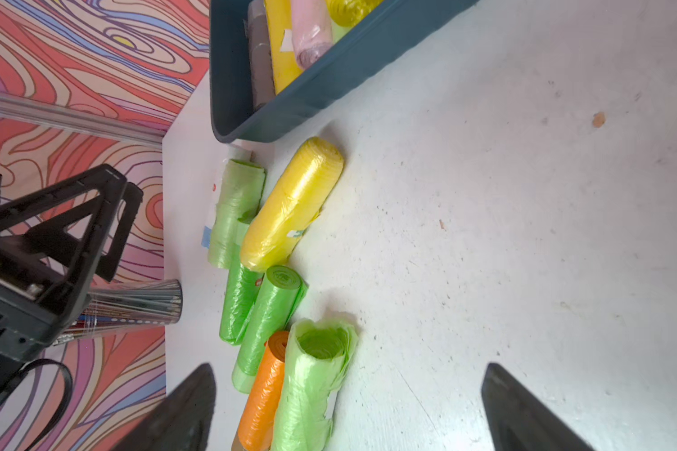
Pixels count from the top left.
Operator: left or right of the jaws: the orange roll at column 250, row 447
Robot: left
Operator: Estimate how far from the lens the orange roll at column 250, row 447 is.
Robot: 33.5 cm
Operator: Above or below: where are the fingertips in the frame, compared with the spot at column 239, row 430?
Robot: above
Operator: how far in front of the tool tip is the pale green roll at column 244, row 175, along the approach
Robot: 30.7 cm
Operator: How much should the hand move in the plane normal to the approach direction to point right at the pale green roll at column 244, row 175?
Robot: 13.8 cm to the left, then 5.3 cm down
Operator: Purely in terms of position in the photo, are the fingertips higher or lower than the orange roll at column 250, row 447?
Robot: higher
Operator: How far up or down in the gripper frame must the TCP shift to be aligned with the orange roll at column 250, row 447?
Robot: 28.3 cm down
